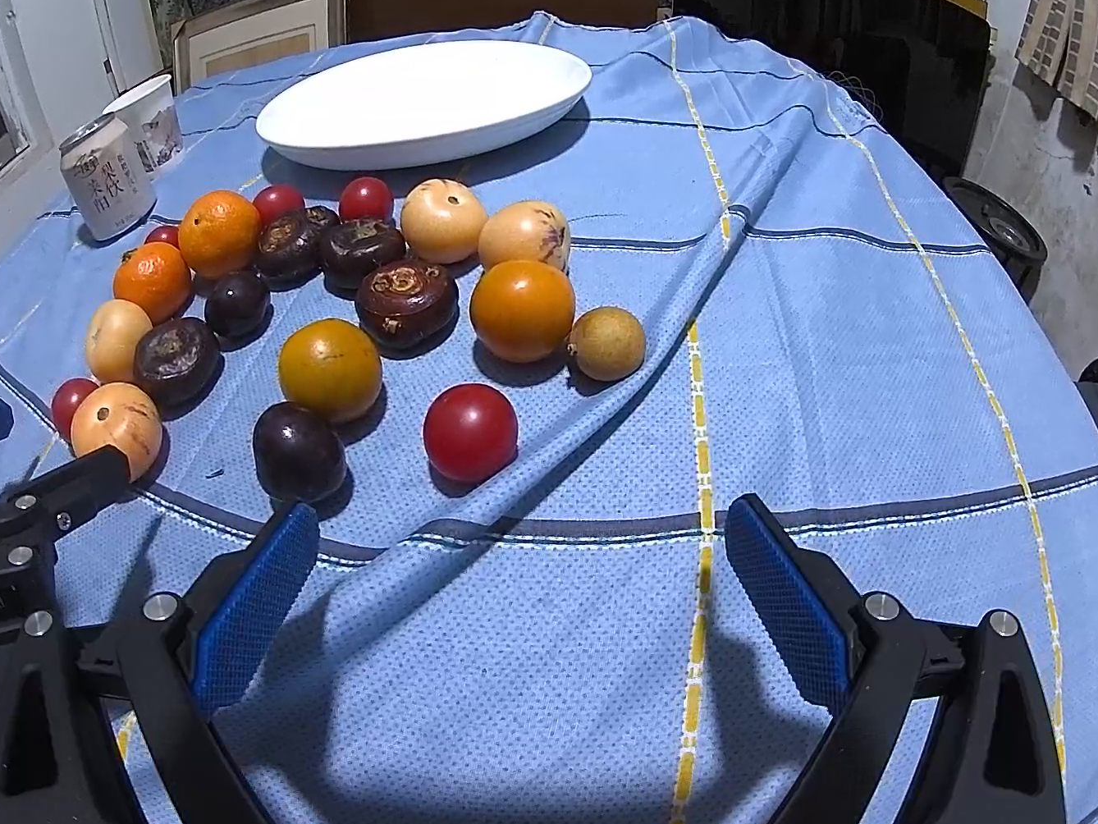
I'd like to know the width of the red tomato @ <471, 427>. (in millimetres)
29 mm

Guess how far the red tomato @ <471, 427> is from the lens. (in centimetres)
14.6 cm

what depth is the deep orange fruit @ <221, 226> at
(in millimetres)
211 mm

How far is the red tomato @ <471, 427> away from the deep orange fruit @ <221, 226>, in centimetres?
17.1 cm

